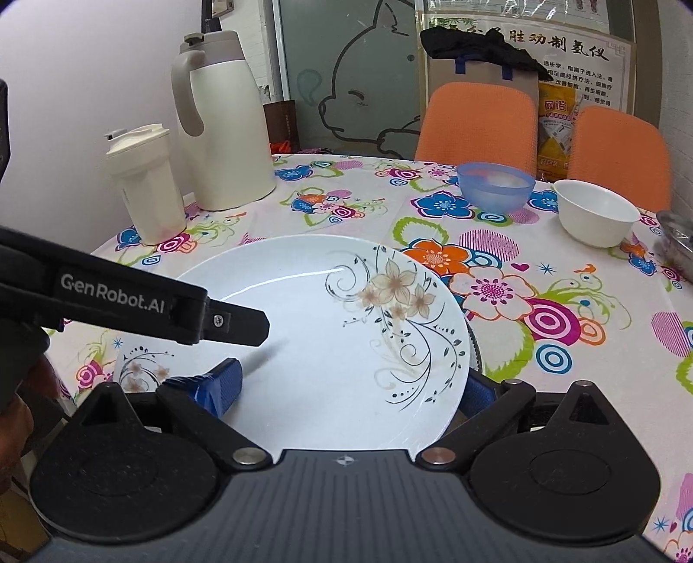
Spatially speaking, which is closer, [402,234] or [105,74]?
[402,234]

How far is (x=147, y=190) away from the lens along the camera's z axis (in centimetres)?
32.5

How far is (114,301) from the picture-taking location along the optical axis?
0.073 metres

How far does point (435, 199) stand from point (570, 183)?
0.602 ft

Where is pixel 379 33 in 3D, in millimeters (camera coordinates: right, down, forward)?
(154, -1165, 1178)

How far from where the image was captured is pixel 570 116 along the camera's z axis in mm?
915

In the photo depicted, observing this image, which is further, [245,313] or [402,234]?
[402,234]

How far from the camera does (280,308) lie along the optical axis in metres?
0.182

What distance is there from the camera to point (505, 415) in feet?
0.229

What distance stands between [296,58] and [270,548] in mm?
1893

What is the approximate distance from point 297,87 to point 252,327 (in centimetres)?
180.0

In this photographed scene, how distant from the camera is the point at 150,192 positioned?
329 mm

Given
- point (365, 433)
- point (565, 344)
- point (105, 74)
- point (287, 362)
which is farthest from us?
point (105, 74)

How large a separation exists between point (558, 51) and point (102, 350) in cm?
156.8

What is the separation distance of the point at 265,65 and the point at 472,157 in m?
1.409

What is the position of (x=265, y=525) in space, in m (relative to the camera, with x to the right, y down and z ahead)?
(-0.012, 0.036, 0.037)

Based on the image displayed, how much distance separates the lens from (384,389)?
13.8 cm

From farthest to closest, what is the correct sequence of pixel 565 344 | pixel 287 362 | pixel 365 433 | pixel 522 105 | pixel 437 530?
pixel 522 105
pixel 565 344
pixel 287 362
pixel 365 433
pixel 437 530

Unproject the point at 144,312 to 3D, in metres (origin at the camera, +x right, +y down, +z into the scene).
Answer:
(-0.059, 0.008, 0.082)

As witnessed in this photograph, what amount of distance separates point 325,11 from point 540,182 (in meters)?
1.472

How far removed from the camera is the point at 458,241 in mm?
310

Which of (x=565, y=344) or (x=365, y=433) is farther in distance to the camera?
(x=565, y=344)

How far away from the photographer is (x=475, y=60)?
903 mm
